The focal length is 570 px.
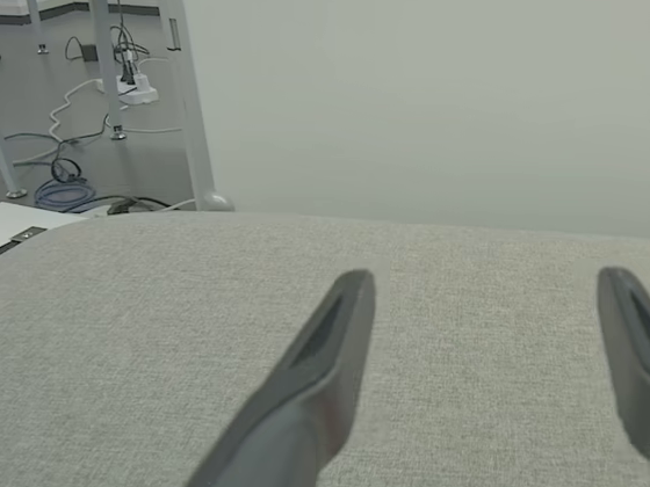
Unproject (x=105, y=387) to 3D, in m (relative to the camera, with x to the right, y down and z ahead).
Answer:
(-0.109, 0.074, 0.319)

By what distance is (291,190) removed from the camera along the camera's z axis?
750mm

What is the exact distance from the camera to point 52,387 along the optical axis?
32.4cm

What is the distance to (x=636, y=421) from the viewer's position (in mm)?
75

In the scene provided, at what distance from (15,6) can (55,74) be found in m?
0.72

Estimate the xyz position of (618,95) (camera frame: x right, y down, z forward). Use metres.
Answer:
(0.315, -0.164, 0.566)

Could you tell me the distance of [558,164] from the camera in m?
0.62

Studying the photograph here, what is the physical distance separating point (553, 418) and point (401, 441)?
7.5 cm

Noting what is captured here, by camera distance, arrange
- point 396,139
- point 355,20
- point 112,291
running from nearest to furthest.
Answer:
point 112,291, point 355,20, point 396,139

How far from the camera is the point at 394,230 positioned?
45.0 cm

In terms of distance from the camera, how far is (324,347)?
8.6 cm

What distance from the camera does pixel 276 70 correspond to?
0.67 metres

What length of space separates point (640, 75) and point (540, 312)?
14.67 inches

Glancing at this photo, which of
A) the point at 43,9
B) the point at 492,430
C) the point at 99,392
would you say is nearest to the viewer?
the point at 492,430

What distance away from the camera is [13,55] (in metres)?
2.52

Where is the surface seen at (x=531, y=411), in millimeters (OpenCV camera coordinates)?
(100, 83, 265)

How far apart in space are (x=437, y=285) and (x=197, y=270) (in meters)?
0.16

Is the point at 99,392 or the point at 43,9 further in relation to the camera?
the point at 43,9

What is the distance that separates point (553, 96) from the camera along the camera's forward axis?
1.927ft

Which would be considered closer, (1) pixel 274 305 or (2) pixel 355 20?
(1) pixel 274 305

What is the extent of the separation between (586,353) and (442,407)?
91mm

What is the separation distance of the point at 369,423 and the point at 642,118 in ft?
1.63

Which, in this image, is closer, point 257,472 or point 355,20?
point 257,472
